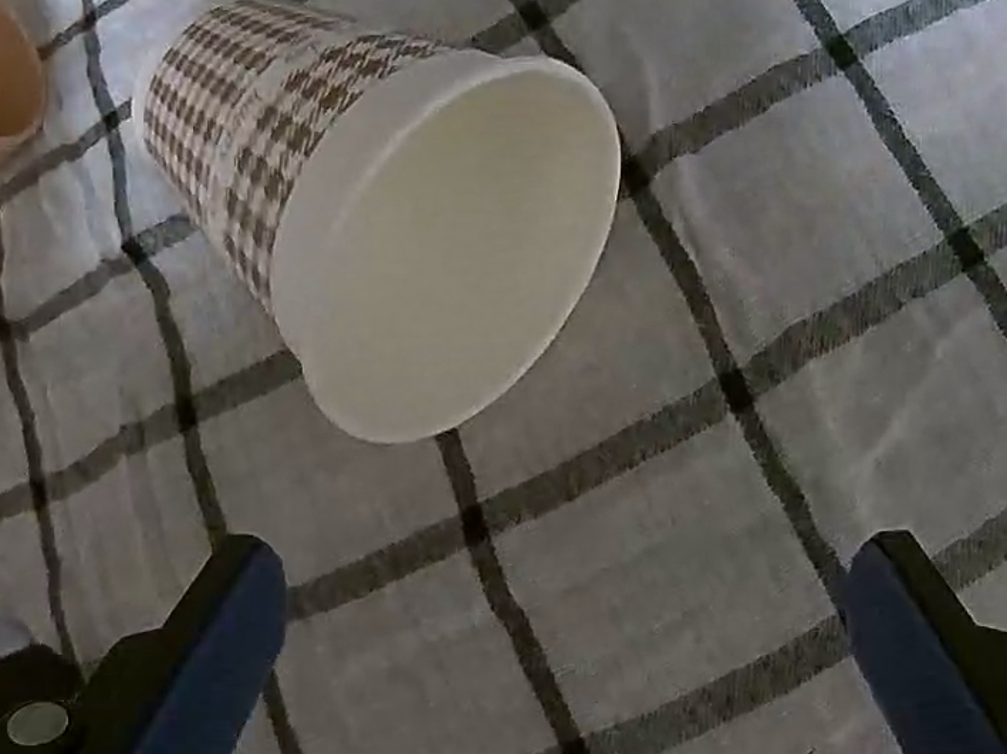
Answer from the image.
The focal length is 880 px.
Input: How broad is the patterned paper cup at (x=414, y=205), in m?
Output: 0.084 meters
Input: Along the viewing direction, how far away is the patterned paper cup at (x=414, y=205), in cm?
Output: 13.6 centimeters
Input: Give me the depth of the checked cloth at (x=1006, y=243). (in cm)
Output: 16.5 centimeters
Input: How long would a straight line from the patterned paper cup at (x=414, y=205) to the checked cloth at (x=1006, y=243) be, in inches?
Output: 4.7 inches
